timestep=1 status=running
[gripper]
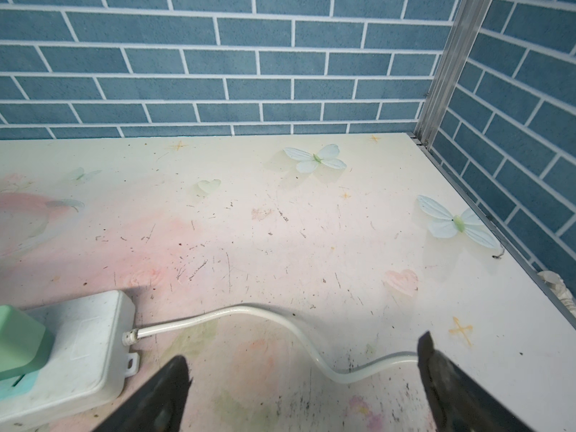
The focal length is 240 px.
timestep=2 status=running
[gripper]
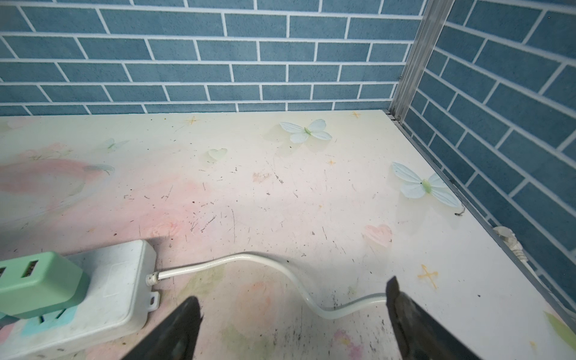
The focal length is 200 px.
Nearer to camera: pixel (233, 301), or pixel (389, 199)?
pixel (233, 301)

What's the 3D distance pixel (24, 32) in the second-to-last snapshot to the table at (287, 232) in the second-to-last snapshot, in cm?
50.2

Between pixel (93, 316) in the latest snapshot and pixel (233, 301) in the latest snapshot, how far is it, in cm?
11.6

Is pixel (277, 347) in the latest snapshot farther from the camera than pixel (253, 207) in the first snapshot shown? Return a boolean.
false

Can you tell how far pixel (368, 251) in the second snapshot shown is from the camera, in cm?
25.5

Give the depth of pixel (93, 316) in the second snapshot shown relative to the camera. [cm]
17.2

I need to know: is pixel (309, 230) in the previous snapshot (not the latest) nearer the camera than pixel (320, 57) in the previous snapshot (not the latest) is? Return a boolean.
true

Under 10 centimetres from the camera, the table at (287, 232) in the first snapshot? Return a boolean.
false

